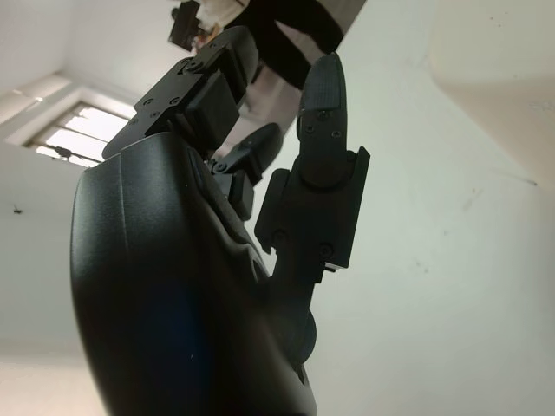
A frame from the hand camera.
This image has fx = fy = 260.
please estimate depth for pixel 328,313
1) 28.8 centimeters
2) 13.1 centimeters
1) 28.8 centimeters
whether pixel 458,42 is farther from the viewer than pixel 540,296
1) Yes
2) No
2) No
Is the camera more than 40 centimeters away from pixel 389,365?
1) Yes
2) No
2) No
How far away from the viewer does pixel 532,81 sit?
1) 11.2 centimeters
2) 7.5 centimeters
2) 7.5 centimeters
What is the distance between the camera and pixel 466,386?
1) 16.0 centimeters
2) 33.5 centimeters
1) 16.0 centimeters
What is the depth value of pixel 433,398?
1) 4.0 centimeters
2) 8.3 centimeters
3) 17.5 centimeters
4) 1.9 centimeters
3) 17.5 centimeters
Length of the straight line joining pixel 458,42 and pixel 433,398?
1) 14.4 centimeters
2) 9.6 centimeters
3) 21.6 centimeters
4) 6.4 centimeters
3) 21.6 centimeters
